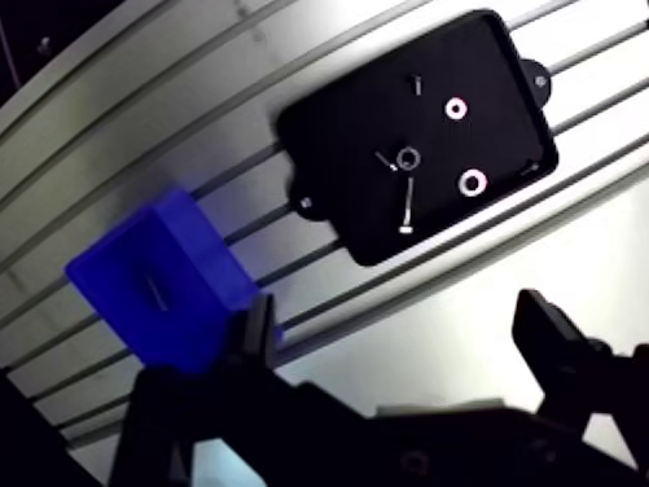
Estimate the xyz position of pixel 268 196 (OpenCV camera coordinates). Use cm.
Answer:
(-4.7, -4.0, 41.8)

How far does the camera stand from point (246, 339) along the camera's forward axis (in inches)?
5.38

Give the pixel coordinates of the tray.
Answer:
(340,123)

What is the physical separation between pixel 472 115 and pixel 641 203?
198 mm

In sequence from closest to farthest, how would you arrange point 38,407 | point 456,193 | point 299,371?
point 456,193, point 299,371, point 38,407

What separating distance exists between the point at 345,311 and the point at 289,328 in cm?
5.6

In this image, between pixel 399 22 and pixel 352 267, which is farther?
pixel 352 267

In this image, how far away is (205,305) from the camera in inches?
17.96

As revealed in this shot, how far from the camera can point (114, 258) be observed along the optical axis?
427mm

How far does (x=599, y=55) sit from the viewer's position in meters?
0.366

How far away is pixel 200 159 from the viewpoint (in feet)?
1.327

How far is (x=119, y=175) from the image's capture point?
41.5 cm

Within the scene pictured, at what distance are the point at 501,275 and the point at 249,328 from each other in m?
0.351

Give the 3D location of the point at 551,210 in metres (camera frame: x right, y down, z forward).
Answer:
(0.209, -0.031, 0.425)

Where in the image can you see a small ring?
(409, 159)

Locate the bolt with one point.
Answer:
[407,207]

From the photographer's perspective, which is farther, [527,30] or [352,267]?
[352,267]

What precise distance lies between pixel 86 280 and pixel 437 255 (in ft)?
0.998

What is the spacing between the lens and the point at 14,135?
38.8cm

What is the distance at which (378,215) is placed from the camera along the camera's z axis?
419mm
